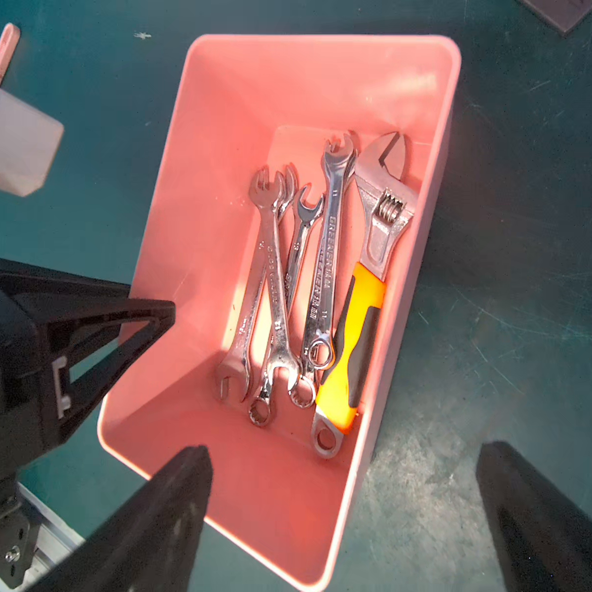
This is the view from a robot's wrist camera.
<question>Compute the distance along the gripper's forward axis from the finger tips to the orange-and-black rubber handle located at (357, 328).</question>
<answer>About 4.7 inches, forward only.</answer>
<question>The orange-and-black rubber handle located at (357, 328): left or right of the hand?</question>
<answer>Right, as far as I can tell.</answer>
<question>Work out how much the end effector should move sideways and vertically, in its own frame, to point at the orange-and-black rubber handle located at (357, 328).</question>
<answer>Move 0.5 inches right and 1.2 inches down.</answer>
